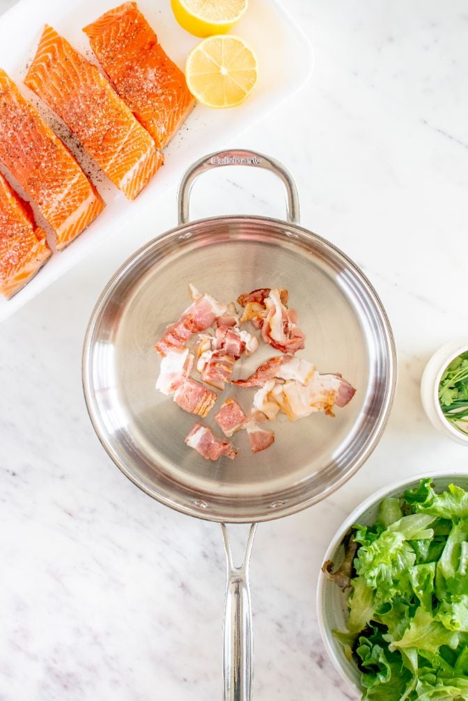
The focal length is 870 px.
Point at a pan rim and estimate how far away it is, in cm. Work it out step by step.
Position in the image: (373, 433)
Edge pixels: (87, 329), (390, 408)
Apparent size = sqrt((390 - 87)^2 + (408 - 329)^2) = 313 px
Real size: about 28.3 cm
Depth = focal length * real size / apparent size = 870 * 28.3 / 313 = 78.7 cm
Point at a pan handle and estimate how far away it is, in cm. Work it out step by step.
Position in the image: (238, 161)
Edge pixels: (183, 177), (292, 179)
Apparent size = sqrt((292 - 183)^2 + (179 - 177)^2) = 109 px
Real size: about 9.6 cm
Depth = focal length * real size / apparent size = 870 * 9.6 / 109 = 76.6 cm
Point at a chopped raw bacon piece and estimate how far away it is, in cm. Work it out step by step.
Position in the image: (303, 396)
Edge pixels: (253, 402), (354, 390)
Apparent size = sqrt((354 - 253)^2 + (402 - 390)^2) = 102 px
Real size: about 9.6 cm
Depth = focal length * real size / apparent size = 870 * 9.6 / 102 = 81.9 cm
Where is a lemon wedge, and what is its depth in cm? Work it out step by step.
Position in the image: (221, 71)
Edge pixels: (203, 104), (240, 37)
Apparent size = sqrt((240 - 203)^2 + (104 - 37)^2) = 77 px
Real size: about 7.0 cm
Depth = focal length * real size / apparent size = 870 * 7.0 / 77 = 79.1 cm
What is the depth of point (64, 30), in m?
0.838
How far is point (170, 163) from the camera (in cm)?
83.3
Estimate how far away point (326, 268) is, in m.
0.839
